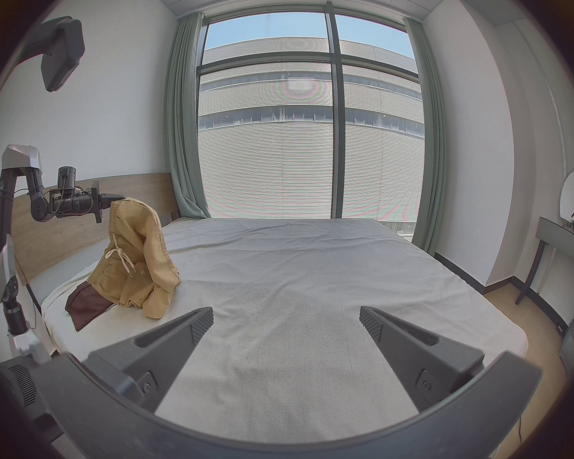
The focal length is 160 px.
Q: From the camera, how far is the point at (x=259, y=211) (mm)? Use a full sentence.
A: From the viewpoint of this photo, the point at (x=259, y=211) is 1554 millimeters away.
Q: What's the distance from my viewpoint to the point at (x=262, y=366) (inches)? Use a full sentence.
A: The range from the camera to the point at (x=262, y=366) is 10.7 inches.
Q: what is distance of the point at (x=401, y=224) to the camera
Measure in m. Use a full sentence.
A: The point at (x=401, y=224) lies at roughly 1.445 meters from the camera.
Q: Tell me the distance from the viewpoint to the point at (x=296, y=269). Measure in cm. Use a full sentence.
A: From where the picture was taken, the point at (x=296, y=269) is about 63.8 centimeters away.
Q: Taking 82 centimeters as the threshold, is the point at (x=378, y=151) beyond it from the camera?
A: yes
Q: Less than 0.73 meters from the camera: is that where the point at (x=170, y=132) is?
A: no
